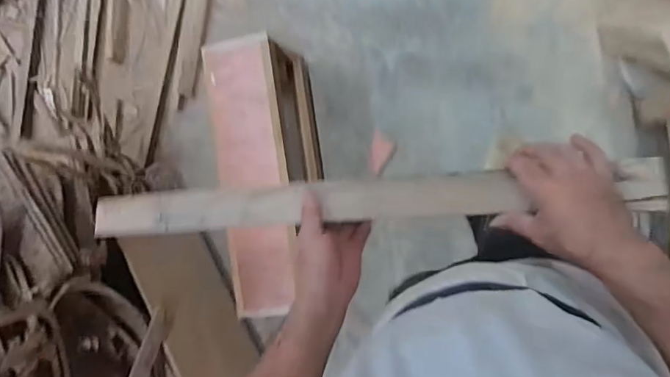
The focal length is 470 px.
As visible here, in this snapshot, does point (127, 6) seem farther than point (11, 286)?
Yes

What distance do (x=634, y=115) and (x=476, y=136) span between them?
0.400 m

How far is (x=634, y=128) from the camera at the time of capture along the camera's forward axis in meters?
1.169

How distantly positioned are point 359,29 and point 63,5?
107.7 cm

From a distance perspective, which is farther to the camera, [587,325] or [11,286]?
[11,286]

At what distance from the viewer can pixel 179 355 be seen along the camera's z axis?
4.255 feet

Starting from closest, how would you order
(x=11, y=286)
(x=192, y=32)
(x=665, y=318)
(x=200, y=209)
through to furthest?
(x=665, y=318) → (x=200, y=209) → (x=11, y=286) → (x=192, y=32)

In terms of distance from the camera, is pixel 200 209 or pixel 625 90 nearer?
pixel 200 209

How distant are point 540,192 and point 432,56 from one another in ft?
3.199

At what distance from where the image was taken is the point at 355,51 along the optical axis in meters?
1.411

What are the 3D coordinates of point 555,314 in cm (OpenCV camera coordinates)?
(16.7, 9.5, 35.3)

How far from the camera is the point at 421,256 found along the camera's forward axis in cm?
135.2

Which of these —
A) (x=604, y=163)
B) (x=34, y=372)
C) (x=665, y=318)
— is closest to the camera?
(x=665, y=318)

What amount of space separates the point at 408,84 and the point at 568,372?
46.09 inches

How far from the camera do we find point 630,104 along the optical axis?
1166 millimetres

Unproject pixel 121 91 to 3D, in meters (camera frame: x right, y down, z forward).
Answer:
(-0.734, -0.338, 1.644)

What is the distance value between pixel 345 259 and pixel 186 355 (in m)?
0.923

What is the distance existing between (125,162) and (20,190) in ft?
0.983

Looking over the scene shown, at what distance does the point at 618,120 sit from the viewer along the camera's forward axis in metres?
1.184

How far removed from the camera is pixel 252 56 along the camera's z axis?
3.772 feet

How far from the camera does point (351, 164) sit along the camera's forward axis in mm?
1448

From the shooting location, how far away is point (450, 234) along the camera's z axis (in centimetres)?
131.3

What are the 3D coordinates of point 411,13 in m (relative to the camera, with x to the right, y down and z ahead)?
(0.229, -0.519, 1.351)
